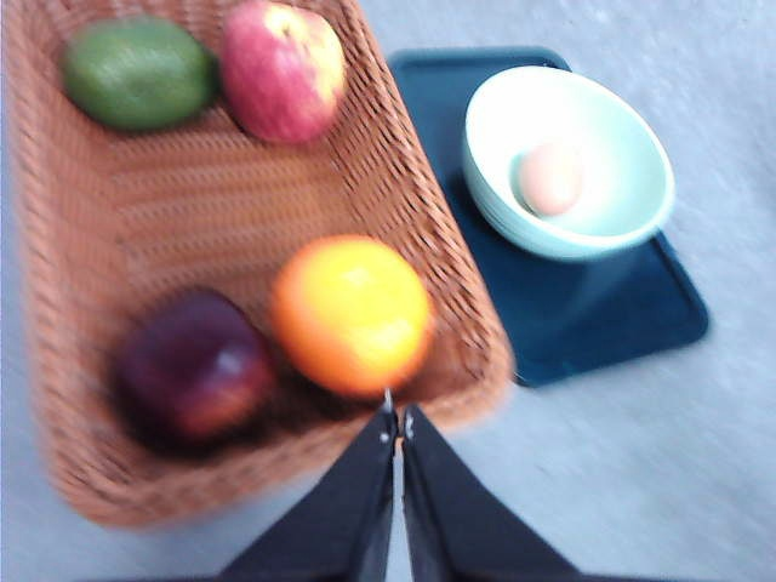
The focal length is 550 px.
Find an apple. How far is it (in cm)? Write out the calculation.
Location: (281, 68)
Edges: (221, 71), (344, 71)
Apparent size = 344 − 221 = 123 px
Actual size ≈ 6.9 cm
Distance from the camera = focal length × actual size ÷ apparent size = 550 × 6.9 ÷ 123 = 30.9 cm
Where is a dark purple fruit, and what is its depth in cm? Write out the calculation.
Location: (193, 370)
Edges: (147, 315), (243, 418)
Apparent size = √((243 − 147)² + (418 − 315)²) = 141 px
Actual size ≈ 5.9 cm
Distance from the camera = focal length × actual size ÷ apparent size = 550 × 5.9 ÷ 141 = 23.0 cm
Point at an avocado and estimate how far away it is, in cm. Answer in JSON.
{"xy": [138, 74], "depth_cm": 29.5}
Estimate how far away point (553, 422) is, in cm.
32.6
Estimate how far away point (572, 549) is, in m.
0.294
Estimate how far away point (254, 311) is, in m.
0.302
